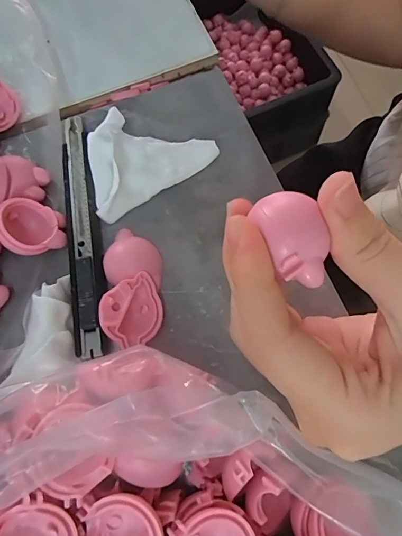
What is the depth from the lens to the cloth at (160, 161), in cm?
21.6
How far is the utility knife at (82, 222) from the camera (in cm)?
20.5
